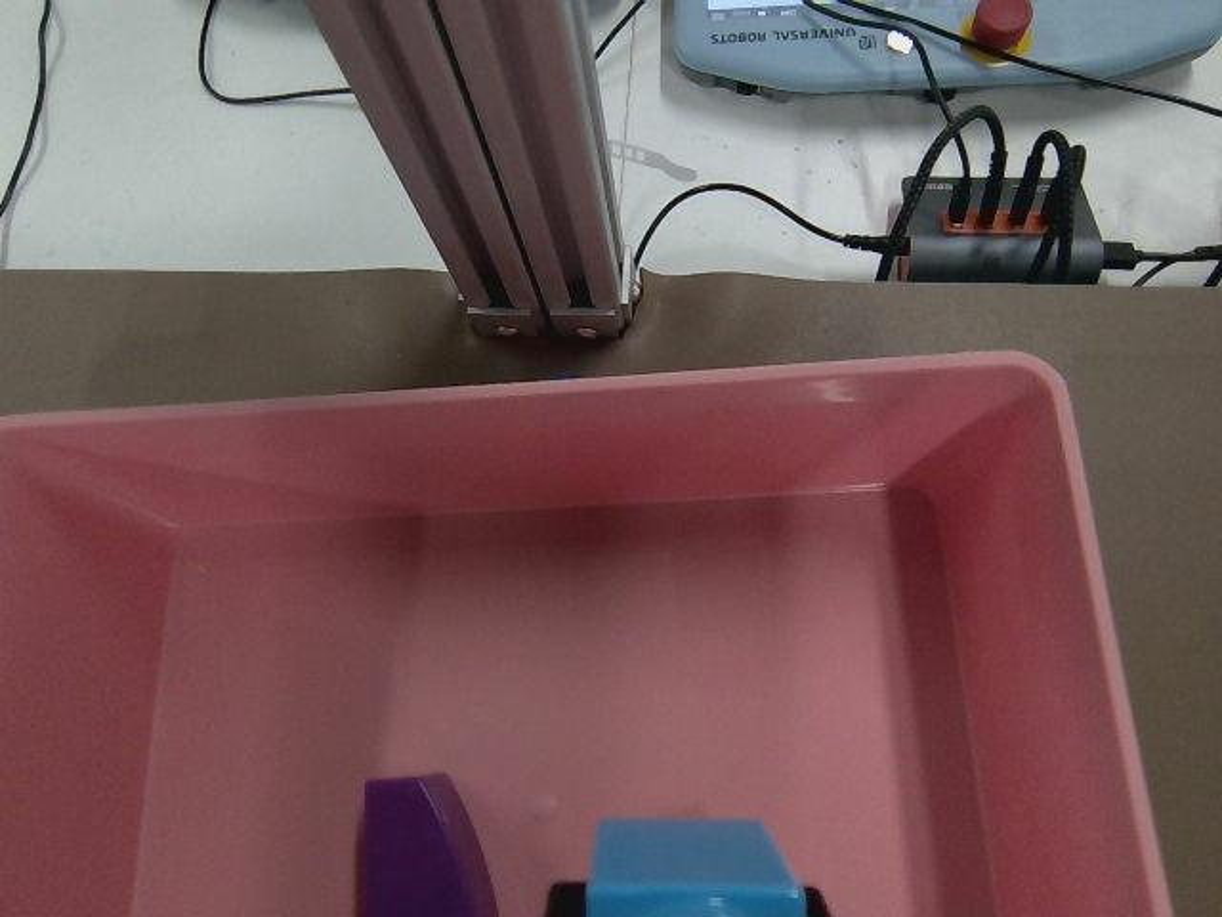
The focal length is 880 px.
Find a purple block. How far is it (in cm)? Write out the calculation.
Position in the image: (426, 868)
Opposite edges: (365, 845), (478, 845)
Span in the image = 478 - 365 = 113 px
Physical span ~ 3.7 cm
Distance = focal length * physical span / span in the image = 880 * 3.7 / 113 = 28.8 cm
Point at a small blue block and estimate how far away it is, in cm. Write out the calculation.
Position in the image: (655, 868)
Opposite edges: (594, 868), (787, 868)
Span in the image = 787 - 594 = 193 px
Physical span ~ 3.3 cm
Distance = focal length * physical span / span in the image = 880 * 3.3 / 193 = 15.0 cm
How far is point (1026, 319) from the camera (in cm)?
35.5
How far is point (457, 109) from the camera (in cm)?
23.8
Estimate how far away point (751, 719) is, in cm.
31.6
